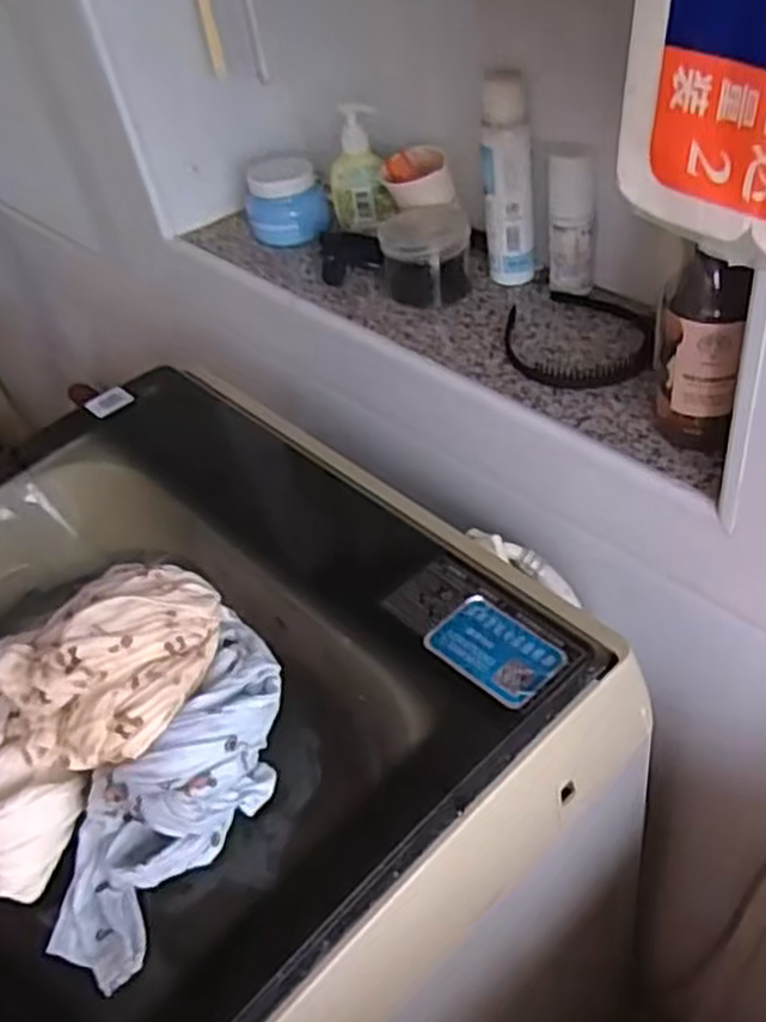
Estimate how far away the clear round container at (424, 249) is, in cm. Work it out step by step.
Opposite edges: (423, 206), (423, 308)
Actual size: about 9.5 cm
Apparent size = 308 - 206 = 102 px
Focal length: about 860 px
Distance from the camera = focal length * actual size / apparent size = 860 * 9.5 / 102 = 80.1 cm
